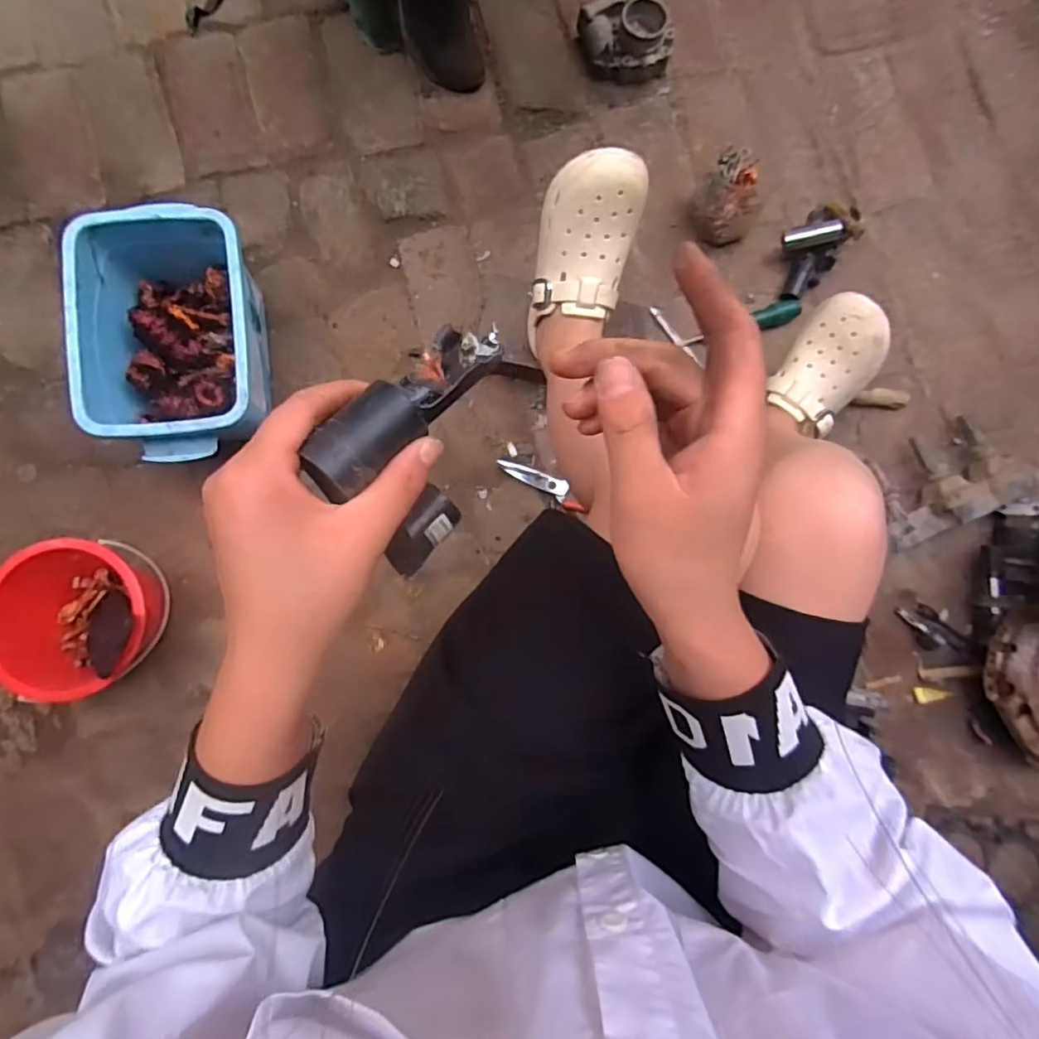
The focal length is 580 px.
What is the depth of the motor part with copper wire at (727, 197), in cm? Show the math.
Opposite edges: (748, 150), (702, 243)
Physical size ≈ 14.6 cm
Apparent size = √((748 − 702)² + (243 − 150)²) = 104 px
Depth = focal length × physical size / apparent size = 580 × 14.6 / 104 = 81.4 cm
